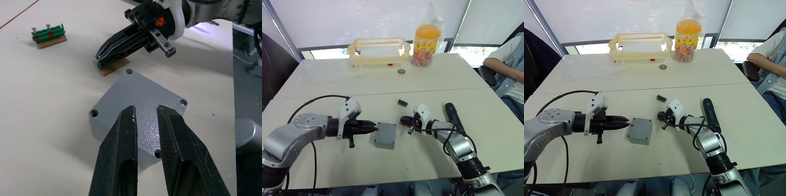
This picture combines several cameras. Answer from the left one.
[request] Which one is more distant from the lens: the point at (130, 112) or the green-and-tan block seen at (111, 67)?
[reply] the green-and-tan block seen at (111, 67)
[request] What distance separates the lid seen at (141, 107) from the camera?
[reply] approximately 16.2 centimetres
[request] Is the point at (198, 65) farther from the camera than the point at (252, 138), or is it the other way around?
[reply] the point at (252, 138)
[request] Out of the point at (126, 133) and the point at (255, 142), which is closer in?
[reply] the point at (126, 133)
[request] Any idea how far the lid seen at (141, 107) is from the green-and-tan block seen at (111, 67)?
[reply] approximately 10.5 centimetres
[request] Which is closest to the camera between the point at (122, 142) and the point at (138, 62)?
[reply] the point at (122, 142)
